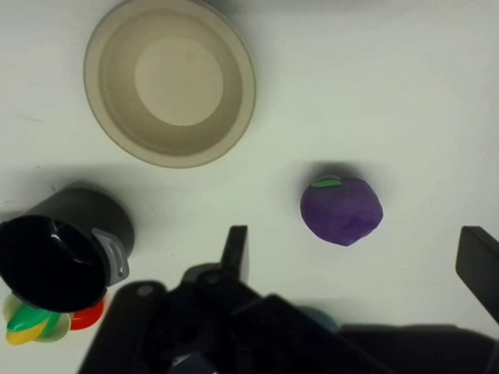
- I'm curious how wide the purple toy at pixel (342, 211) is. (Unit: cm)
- roughly 7.8 cm
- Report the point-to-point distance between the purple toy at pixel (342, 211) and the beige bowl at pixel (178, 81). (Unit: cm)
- roughly 20.7 cm
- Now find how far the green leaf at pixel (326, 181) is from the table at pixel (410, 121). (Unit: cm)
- roughly 10.9 cm
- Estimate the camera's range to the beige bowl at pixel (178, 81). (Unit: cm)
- roughly 38.7 cm
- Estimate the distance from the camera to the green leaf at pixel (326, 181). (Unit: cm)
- roughly 39.8 cm
